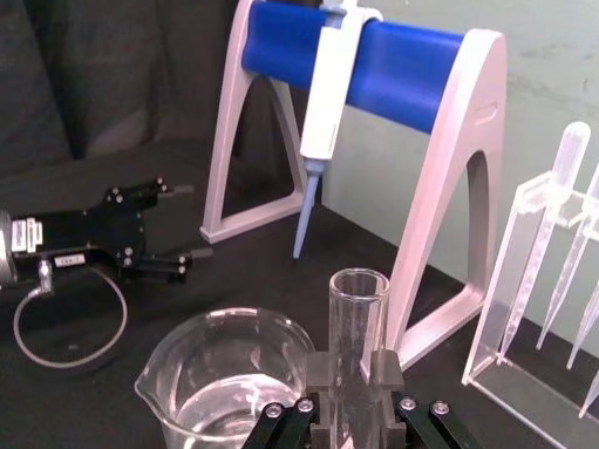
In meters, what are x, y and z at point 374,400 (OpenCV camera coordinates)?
(0.024, 0.055, 0.144)

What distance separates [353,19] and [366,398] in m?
0.29

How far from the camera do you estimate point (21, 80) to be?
0.67 metres

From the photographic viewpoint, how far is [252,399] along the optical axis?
12.50 inches

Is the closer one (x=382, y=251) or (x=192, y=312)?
(x=192, y=312)

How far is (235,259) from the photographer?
554mm

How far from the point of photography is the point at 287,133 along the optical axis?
0.59 meters

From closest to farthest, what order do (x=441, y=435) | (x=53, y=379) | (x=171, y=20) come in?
(x=441, y=435) < (x=53, y=379) < (x=171, y=20)

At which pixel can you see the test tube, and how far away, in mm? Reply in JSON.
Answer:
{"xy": [359, 328], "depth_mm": 139}

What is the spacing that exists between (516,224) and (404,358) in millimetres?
168

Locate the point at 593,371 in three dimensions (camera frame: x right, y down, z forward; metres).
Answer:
(0.263, 0.131, 0.399)

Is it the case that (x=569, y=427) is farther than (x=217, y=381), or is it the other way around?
(x=569, y=427)

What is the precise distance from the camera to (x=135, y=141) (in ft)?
2.65

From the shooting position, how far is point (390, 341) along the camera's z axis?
1.225 ft

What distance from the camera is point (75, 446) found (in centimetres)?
35.2

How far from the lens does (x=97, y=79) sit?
2.389 feet

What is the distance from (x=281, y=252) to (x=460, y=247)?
17.36 inches

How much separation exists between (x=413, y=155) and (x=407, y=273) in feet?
1.86
